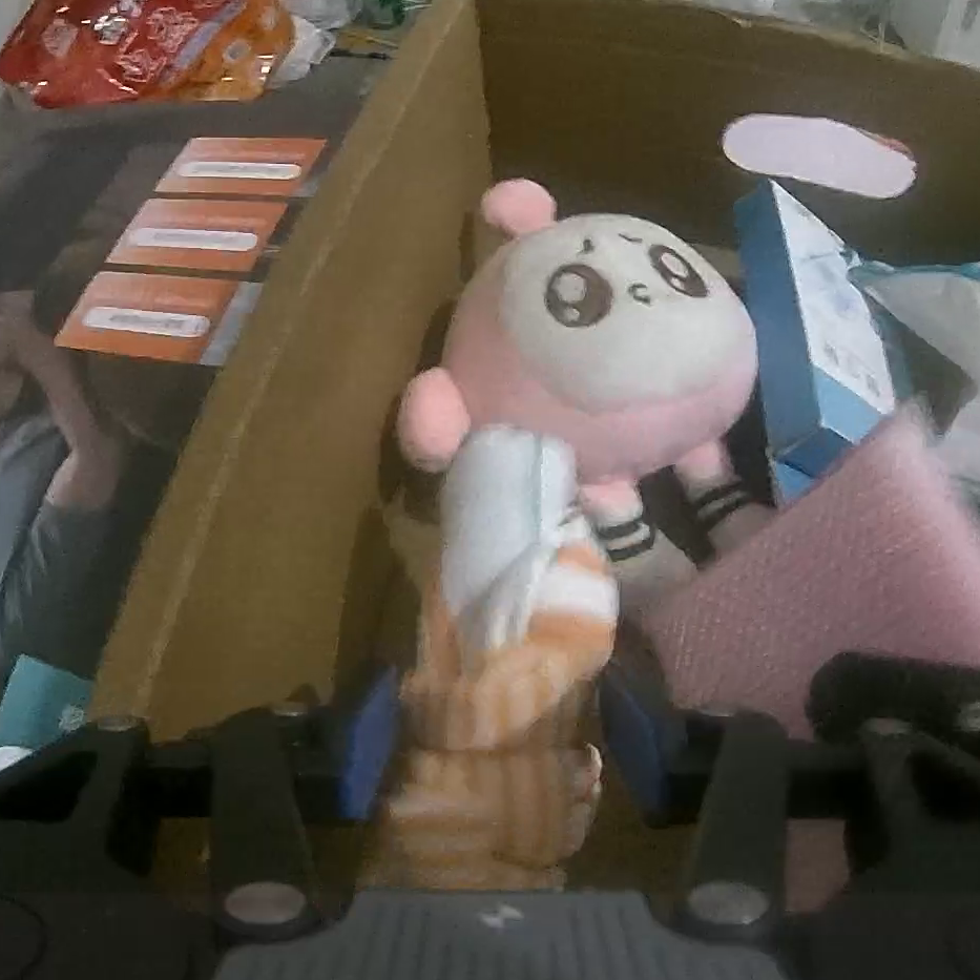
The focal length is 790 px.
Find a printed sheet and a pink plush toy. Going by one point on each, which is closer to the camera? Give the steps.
Printed sheet: at (50, 365), depth ≈ 35.7 cm
Pink plush toy: at (597, 343), depth ≈ 19.8 cm
Depths: 19.8 < 35.7
Closer to the camera: pink plush toy
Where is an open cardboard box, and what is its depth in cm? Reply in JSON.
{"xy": [303, 365], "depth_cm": 15.6}
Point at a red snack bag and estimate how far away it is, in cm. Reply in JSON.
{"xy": [145, 18], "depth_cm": 94.8}
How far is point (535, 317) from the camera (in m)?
0.202
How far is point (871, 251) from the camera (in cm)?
28.0
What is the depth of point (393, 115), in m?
0.188
